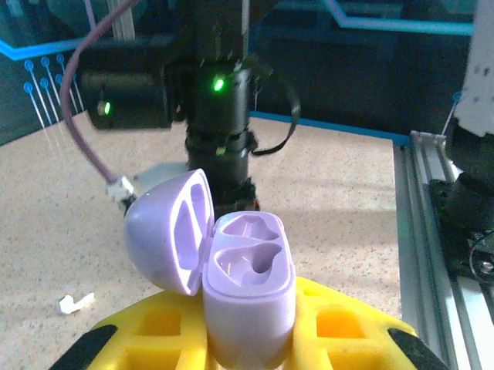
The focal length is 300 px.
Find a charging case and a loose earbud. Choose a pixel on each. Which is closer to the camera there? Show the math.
Charging case: pixel (251, 301), depth ≈ 5.5 cm
Loose earbud: pixel (75, 306), depth ≈ 28.4 cm
Compare the depths: 5.5 < 28.4
Closer: charging case
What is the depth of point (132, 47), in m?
0.213
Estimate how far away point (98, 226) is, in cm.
38.7
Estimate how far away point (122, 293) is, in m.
0.305
